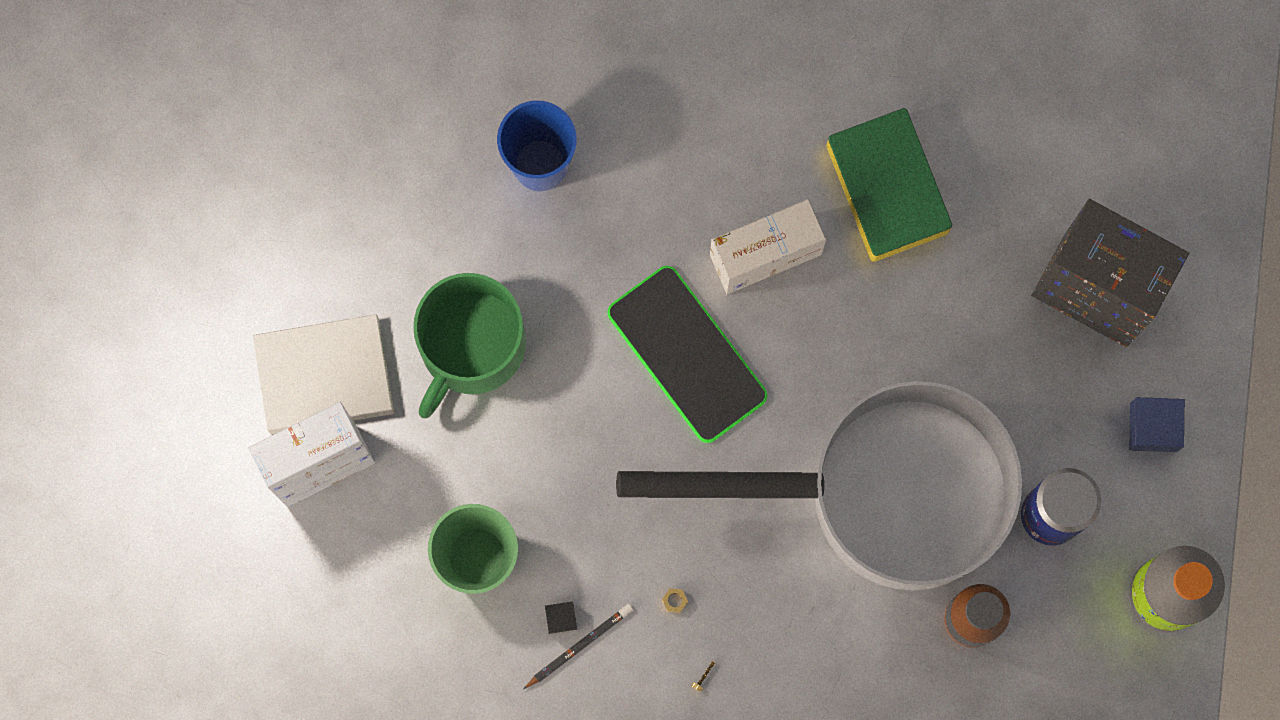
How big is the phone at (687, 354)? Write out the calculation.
Actual size ≈ 14.7 cm
Endpoints: (636, 286), (738, 422)
Apparent size = √((738 - 636)² + (422 - 286)²) = 170 px
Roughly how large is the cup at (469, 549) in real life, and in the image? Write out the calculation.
Actual size ≈ 7.5 cm
Endpoints: (428, 549), (517, 549)
Apparent size = 517 - 428 = 89 px
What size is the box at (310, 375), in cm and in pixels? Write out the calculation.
Actual size ≈ 10.8 cm
Endpoints: (260, 384), (385, 363)
Apparent size = √((385 - 260)² + (384 - 363)²) = 127 px
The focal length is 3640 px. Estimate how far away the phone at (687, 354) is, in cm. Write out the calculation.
Distance from the camera = focal length × actual size / apparent size = 3640 × 14.7 / 170 = 314.8 cm
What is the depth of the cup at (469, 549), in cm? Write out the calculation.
Distance from the camera = focal length × actual size / apparent size = 3640 × 7.5 / 89 = 306.7 cm
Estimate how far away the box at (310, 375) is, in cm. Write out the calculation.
Distance from the camera = focal length × actual size / apparent size = 3640 × 10.8 / 127 = 309.5 cm
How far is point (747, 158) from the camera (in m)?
3.155
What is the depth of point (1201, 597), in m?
2.954
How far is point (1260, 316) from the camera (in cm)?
407.6
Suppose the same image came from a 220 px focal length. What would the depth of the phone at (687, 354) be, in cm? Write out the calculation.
Distance from the camera = focal length × actual size / apparent size = 220 × 14.7 / 170 = 19.0 cm
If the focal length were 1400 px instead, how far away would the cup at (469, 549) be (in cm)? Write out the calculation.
Distance from the camera = focal length × actual size / apparent size = 1400 × 7.5 / 89 = 118.0 cm
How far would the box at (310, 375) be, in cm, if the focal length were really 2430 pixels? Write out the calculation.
Distance from the camera = focal length × actual size / apparent size = 2430 × 10.8 / 127 = 206.6 cm
